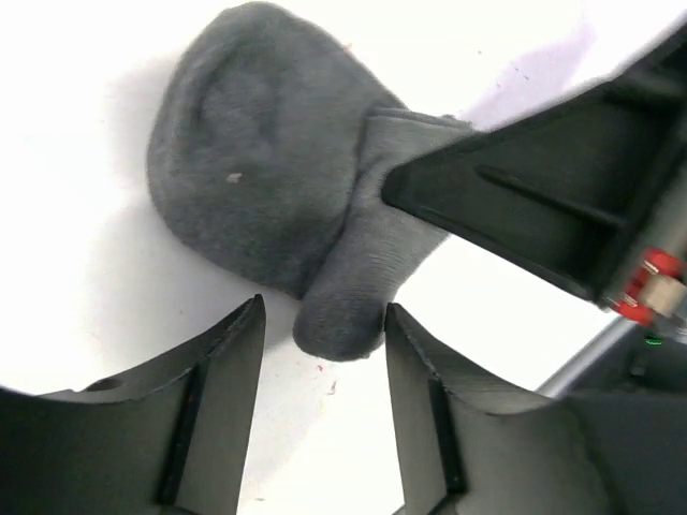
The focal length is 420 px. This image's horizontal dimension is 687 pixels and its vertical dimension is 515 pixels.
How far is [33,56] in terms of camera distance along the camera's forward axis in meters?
0.109

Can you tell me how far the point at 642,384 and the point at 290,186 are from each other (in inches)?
15.29

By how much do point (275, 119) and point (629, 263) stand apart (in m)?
0.113

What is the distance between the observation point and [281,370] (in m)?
0.178

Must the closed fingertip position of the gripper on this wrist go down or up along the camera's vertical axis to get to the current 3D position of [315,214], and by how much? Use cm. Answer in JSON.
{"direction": "up", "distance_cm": 3.5}

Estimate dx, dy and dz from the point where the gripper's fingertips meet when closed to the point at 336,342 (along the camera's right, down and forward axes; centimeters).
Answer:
(0.4, 1.2, 0.2)

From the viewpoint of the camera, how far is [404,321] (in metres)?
0.123

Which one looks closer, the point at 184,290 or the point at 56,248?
the point at 56,248

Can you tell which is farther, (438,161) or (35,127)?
(438,161)

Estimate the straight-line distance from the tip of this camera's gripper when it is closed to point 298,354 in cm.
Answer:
4.1

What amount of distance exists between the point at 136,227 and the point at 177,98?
0.042 m

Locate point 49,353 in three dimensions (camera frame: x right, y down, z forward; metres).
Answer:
(-0.090, 0.029, 0.128)

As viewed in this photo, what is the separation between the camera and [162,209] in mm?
133

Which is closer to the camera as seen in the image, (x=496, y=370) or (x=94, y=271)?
(x=94, y=271)

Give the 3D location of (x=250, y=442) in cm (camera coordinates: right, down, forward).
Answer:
(-3.9, 7.8, 17.8)

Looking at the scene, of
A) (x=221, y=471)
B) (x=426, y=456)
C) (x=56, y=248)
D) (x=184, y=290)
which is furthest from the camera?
(x=184, y=290)

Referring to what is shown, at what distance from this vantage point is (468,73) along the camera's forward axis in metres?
0.195

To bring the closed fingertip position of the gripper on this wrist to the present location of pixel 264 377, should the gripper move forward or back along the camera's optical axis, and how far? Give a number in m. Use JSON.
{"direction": "forward", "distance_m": 0.024}

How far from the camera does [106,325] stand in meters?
0.135

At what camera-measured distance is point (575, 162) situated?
12.8 cm

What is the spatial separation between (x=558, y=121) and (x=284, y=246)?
99 millimetres

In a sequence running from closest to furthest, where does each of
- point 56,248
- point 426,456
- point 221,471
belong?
point 426,456, point 221,471, point 56,248

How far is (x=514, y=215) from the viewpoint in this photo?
13.7 cm

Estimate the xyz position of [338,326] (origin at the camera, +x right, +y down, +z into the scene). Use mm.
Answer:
(-1, 24, 151)

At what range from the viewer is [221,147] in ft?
0.430

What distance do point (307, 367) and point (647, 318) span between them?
0.413 ft

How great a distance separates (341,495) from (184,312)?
13.7cm
